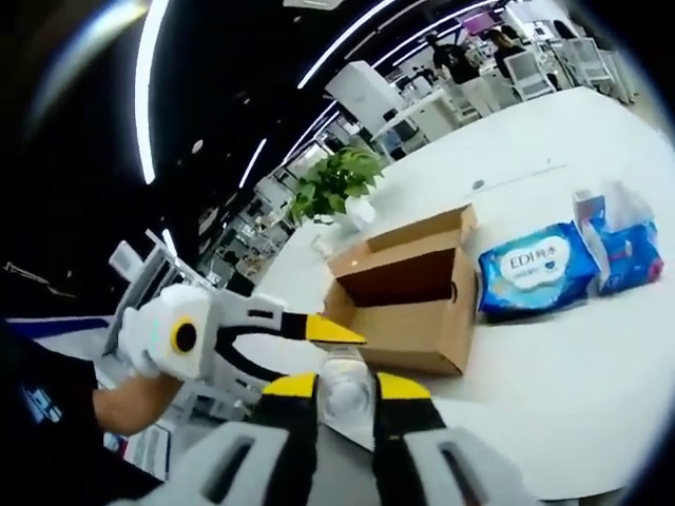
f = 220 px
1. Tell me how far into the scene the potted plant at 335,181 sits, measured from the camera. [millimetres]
701 millimetres.
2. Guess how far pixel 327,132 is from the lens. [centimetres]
538.7 centimetres.
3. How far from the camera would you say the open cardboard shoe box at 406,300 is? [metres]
0.421 metres.
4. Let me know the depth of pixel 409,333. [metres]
0.360 metres.
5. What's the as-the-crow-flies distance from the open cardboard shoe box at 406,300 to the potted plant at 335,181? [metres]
0.480 metres.
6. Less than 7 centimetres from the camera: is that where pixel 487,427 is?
Nope.
